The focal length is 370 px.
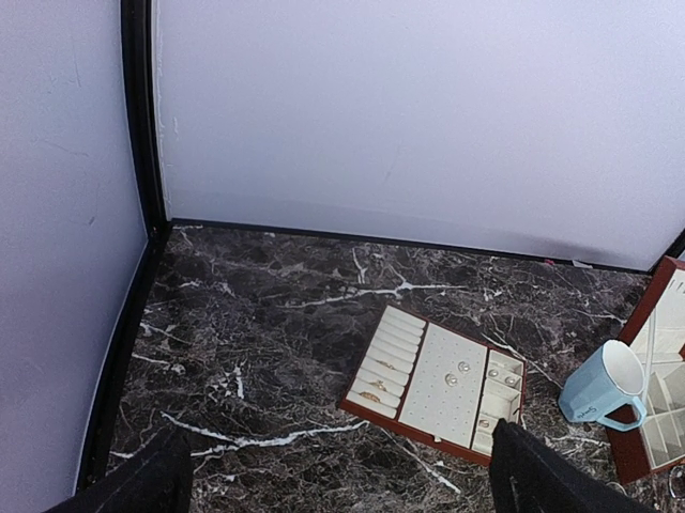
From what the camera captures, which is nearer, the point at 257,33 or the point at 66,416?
the point at 66,416

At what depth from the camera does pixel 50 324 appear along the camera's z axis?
275 mm

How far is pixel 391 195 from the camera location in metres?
0.555

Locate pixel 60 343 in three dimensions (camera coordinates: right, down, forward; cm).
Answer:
(-27.5, 8.6, 29.3)

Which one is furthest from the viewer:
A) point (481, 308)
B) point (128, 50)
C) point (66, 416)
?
point (481, 308)

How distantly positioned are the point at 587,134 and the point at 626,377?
38.4 cm

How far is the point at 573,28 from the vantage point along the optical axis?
0.361 meters

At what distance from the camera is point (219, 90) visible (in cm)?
42.6

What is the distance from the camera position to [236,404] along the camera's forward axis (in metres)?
0.359

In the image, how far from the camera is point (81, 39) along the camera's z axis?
0.249 m

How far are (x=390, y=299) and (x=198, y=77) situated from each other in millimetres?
394

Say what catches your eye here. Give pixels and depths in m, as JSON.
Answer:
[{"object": "slotted tray", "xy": [412, 433], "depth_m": 0.356}]

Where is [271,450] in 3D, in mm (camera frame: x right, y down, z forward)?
(-62, 194, 332)

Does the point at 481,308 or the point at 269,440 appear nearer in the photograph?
the point at 269,440

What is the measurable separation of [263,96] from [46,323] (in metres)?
0.366

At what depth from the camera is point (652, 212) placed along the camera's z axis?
0.601 metres

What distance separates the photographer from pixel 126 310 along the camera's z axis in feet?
1.493

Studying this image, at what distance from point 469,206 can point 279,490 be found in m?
0.498
